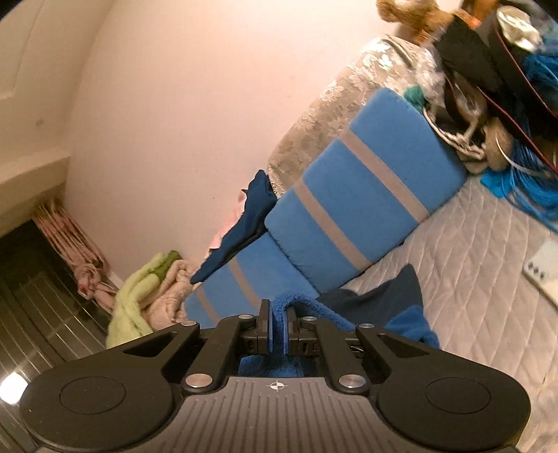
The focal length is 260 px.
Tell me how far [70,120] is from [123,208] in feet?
2.66

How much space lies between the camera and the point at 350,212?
27.08 inches

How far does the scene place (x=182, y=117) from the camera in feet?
3.49

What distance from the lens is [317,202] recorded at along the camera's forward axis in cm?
73.2

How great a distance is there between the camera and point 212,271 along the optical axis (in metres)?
1.00

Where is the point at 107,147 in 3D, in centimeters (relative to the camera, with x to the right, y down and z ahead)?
(-101.7, -56.4, 123.4)

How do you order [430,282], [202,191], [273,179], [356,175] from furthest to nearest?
[202,191] > [273,179] > [356,175] > [430,282]

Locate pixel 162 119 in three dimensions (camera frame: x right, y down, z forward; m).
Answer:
(-0.567, -0.603, 1.088)

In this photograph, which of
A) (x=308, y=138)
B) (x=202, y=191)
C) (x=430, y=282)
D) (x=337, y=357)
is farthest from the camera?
(x=202, y=191)

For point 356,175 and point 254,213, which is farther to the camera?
point 254,213

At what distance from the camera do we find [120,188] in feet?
4.38

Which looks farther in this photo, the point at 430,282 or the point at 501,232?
the point at 430,282

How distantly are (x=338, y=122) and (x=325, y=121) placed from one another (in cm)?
4.4

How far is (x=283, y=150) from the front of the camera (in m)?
0.85

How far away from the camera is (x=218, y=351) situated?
70 millimetres

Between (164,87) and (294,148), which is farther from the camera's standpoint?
(164,87)

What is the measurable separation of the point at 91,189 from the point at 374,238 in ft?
5.64

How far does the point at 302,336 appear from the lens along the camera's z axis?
9.2 centimetres

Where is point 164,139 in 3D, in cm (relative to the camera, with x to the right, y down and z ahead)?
(-56.8, -51.3, 113.8)

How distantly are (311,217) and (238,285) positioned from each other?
0.38m

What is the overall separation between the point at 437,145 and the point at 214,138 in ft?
2.96

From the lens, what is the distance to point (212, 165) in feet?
3.74

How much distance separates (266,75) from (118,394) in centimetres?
109.8
